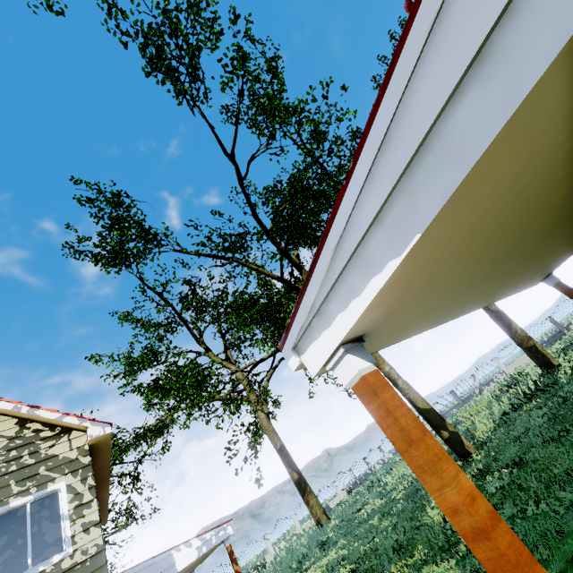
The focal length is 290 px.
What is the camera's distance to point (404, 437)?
1.35 metres

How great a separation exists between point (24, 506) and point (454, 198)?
9.22 m

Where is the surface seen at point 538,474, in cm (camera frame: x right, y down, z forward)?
(589, 441, 670)

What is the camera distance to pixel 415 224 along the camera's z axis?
1.16m

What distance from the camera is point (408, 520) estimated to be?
9.25 m

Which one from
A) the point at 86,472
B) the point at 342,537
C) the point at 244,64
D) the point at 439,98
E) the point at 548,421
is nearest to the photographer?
the point at 439,98

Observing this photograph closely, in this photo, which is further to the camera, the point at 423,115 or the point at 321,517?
the point at 321,517

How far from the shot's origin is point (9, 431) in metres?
6.71

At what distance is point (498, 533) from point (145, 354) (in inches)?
1396

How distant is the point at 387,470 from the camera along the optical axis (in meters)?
26.2

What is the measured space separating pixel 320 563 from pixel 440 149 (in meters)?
18.3

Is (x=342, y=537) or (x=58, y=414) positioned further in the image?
(x=342, y=537)

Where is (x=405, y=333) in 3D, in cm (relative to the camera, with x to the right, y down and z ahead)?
(92, 37, 223)

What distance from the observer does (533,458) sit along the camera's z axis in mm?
7688

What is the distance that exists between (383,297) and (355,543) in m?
15.5

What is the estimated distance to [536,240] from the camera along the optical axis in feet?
8.06

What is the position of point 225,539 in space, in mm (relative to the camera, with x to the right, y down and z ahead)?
(-1778, 7331, 8305)

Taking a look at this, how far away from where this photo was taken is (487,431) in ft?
45.7

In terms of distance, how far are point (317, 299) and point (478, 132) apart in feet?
3.28

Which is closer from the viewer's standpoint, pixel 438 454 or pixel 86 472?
pixel 438 454

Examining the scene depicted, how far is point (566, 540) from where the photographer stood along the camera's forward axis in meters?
4.29

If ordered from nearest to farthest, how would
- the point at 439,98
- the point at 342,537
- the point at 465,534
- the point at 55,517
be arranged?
the point at 439,98 < the point at 465,534 < the point at 55,517 < the point at 342,537

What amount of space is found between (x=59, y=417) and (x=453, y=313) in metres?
8.88
